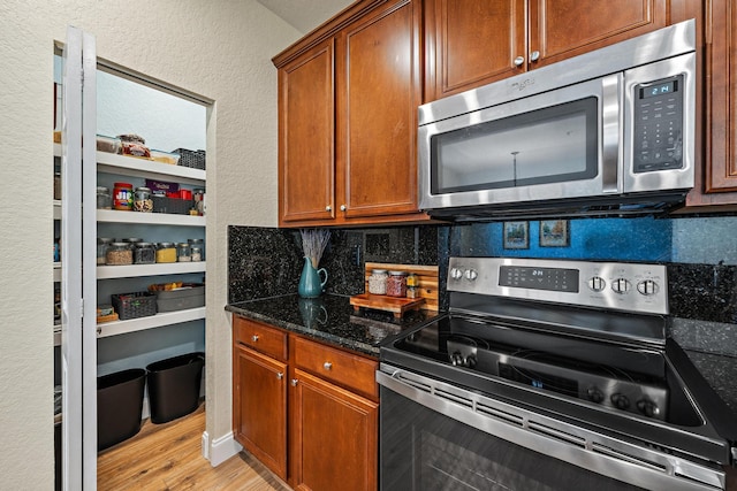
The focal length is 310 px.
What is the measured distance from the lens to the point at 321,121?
68.6 inches

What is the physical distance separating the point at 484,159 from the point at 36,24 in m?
1.77

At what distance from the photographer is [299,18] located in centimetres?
204

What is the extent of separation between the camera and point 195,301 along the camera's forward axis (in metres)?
2.25

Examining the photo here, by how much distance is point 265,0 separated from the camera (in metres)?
1.88

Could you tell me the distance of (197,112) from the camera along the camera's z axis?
2555 millimetres

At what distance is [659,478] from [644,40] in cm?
104

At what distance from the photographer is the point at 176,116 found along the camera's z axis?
2453 millimetres

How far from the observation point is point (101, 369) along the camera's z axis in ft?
6.68

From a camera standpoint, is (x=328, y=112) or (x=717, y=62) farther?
(x=328, y=112)

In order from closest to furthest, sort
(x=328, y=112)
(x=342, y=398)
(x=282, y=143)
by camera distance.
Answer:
(x=342, y=398) < (x=328, y=112) < (x=282, y=143)

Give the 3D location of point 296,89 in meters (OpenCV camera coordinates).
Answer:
(-0.44, -0.96, 1.90)

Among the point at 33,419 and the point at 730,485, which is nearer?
the point at 730,485

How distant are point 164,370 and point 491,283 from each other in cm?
213

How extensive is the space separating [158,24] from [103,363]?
205cm

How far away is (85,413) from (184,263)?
3.59 ft

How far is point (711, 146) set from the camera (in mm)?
813

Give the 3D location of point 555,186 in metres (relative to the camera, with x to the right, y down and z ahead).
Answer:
(0.58, -0.18, 0.96)

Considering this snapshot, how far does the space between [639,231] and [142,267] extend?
98.1 inches

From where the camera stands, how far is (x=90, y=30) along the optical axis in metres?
1.32

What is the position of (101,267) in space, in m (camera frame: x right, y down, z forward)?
(-1.47, 0.12, 1.71)

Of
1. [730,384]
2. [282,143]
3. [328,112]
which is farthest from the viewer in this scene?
[282,143]
